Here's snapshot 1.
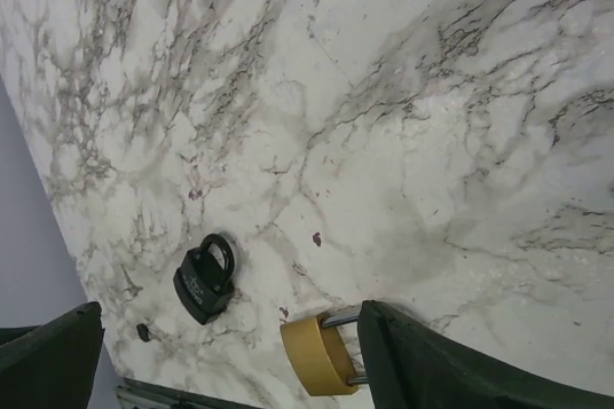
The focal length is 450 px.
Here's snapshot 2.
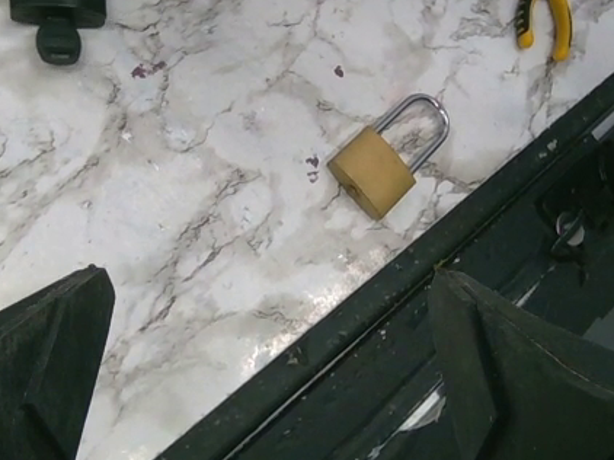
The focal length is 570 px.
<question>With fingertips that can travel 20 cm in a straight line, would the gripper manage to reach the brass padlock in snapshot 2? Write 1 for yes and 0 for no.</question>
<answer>0</answer>
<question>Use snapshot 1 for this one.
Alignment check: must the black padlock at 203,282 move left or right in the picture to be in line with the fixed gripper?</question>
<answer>right</answer>
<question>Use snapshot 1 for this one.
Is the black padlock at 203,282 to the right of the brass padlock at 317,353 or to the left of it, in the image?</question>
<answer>left</answer>
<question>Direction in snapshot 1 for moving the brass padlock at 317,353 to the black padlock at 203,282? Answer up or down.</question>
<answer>up</answer>
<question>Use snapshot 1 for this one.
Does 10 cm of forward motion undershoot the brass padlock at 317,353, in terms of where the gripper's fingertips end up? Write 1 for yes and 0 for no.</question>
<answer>0</answer>
